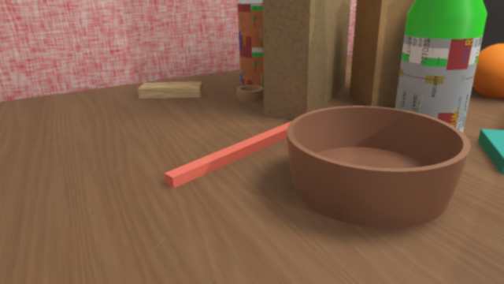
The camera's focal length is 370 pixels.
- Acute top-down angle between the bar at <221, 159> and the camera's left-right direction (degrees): 45
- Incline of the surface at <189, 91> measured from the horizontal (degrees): 89
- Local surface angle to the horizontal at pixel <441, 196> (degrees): 81
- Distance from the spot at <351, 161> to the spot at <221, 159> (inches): 4.2
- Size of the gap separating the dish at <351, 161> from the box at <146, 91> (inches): 9.2
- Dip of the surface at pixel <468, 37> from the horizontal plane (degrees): 89
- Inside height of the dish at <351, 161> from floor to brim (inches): 1.4
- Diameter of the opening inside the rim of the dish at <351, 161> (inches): 4.5
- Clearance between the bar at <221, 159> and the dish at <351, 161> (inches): 1.9
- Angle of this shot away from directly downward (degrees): 67
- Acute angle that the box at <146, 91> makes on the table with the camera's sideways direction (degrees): 1
